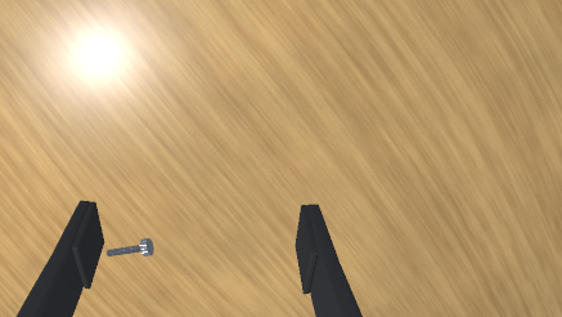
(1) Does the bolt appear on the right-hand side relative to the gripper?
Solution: No.
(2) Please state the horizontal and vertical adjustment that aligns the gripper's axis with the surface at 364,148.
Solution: Slide 0.076 m to the right and 0.005 m up.
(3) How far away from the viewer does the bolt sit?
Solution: The bolt sits about 0.218 m away.
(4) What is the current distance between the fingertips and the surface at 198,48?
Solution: roughly 0.084 m
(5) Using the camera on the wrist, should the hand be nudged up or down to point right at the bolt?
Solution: Go down.
